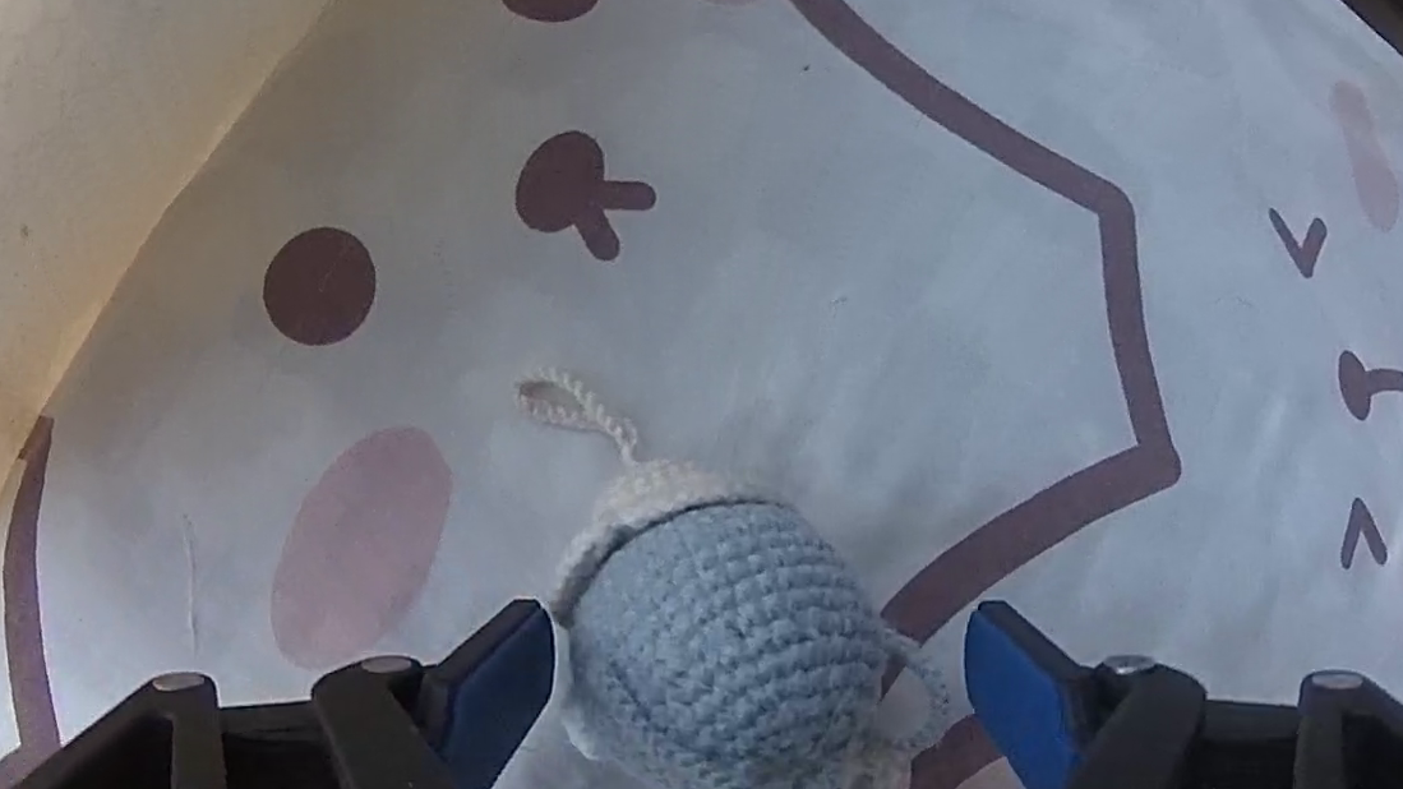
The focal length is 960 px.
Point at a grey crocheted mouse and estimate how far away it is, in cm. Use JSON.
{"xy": [724, 651], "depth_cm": 12.9}
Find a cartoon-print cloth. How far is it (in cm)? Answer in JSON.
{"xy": [824, 92], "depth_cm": 20.8}
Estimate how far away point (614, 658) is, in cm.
13.3
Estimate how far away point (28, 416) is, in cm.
16.4
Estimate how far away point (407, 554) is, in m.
0.17
